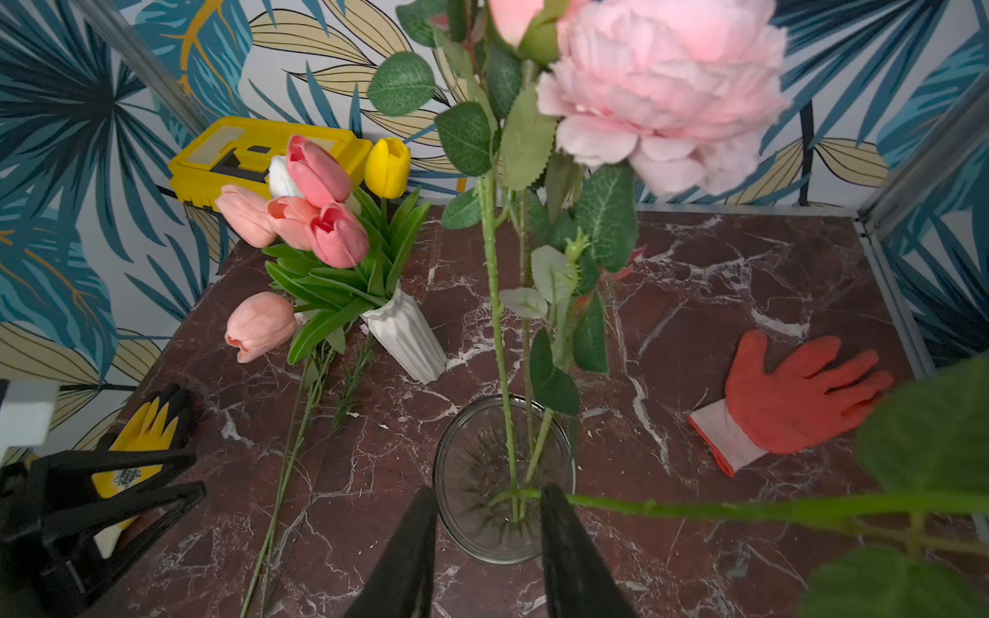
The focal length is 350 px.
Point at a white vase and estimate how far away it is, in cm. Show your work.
Position in the image: (396, 323)
Opposite edges: (390, 353), (428, 324)
Apparent span = sqrt((428 - 390)**2 + (353 - 324)**2) = 48 px
Physical span ~ 5.5 cm
Depth = focal length * physical span / apparent span = 350 * 5.5 / 48 = 40.1 cm
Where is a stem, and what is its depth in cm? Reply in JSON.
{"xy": [486, 183], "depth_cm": 19.1}
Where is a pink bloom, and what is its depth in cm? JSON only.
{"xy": [661, 84], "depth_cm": 9.2}
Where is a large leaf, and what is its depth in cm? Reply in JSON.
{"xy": [870, 584], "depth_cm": 8.6}
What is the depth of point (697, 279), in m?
0.523
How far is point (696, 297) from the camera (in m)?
0.509
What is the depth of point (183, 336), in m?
0.642
